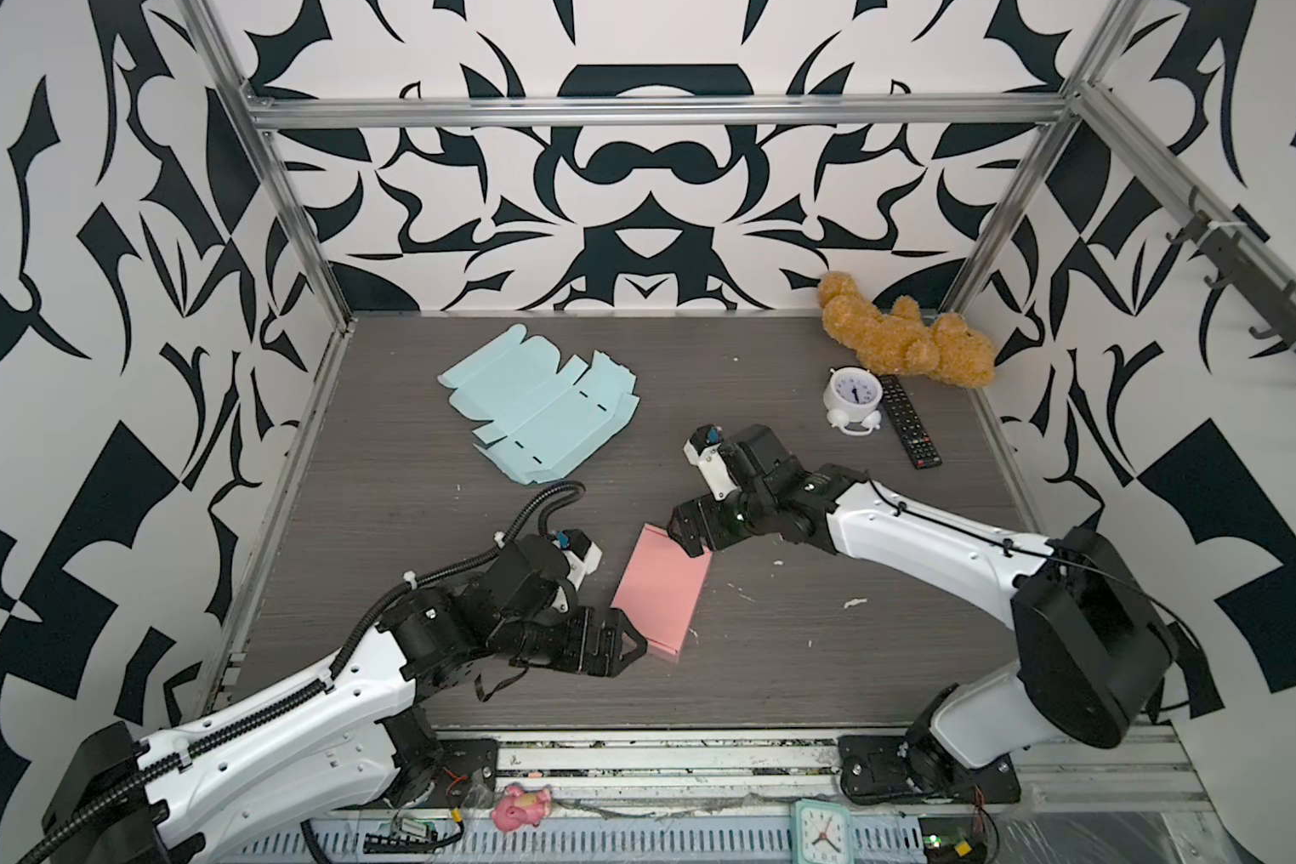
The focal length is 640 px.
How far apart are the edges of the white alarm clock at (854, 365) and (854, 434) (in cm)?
12.4
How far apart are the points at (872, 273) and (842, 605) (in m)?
0.631
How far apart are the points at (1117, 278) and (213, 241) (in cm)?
125.4
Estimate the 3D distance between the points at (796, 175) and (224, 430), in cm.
96.6
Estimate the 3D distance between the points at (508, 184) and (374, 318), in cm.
40.4
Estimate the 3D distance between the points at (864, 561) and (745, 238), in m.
0.705
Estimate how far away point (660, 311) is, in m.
1.280
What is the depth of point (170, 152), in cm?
81.8
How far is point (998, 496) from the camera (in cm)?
102.0
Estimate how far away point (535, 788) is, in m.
0.746
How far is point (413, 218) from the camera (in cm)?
111.9
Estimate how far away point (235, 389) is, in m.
0.956
